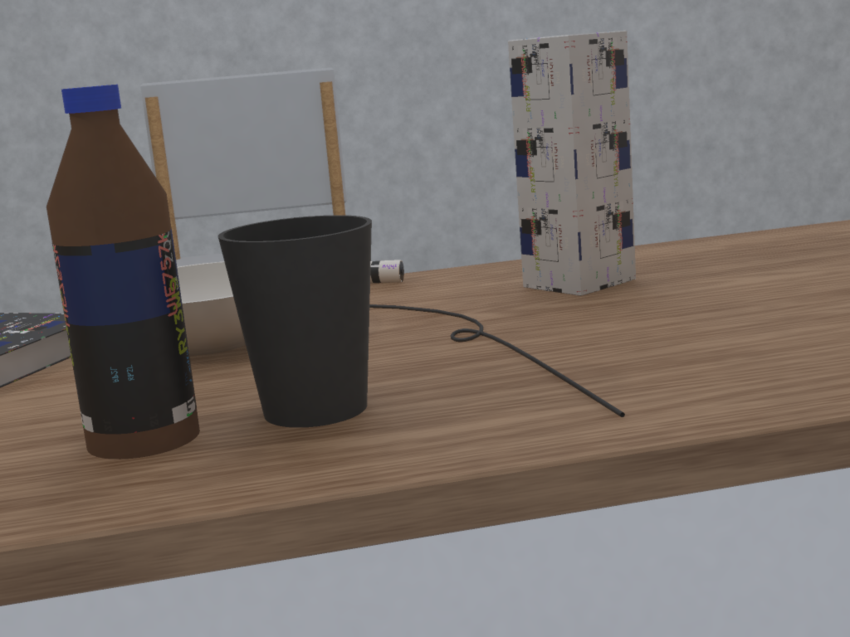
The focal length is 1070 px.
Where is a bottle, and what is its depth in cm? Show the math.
Pixel: (119, 287)
Edges: (89, 86), (143, 456)
Span in pixels = sqrt((143 - 89)**2 + (456 - 86)**2) = 374 px
Actual span ~ 20.5 cm
Distance from the camera = focal length * actual span / span in pixels = 1070 * 20.5 / 374 = 58.6 cm
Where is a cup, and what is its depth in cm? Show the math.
Pixel: (304, 313)
Edges: (242, 327), (368, 316)
Span in pixels = sqrt((368 - 242)**2 + (327 - 316)**2) = 126 px
Actual span ~ 7.4 cm
Distance from the camera = focal length * actual span / span in pixels = 1070 * 7.4 / 126 = 62.8 cm
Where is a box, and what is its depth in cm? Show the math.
Pixel: (573, 161)
Edges: (567, 34), (583, 294)
Span in pixels = sqrt((583 - 567)**2 + (294 - 34)**2) = 260 px
Actual span ~ 21.1 cm
Distance from the camera = focal length * actual span / span in pixels = 1070 * 21.1 / 260 = 86.8 cm
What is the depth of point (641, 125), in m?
3.94
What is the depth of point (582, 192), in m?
0.88
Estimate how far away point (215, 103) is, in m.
2.35
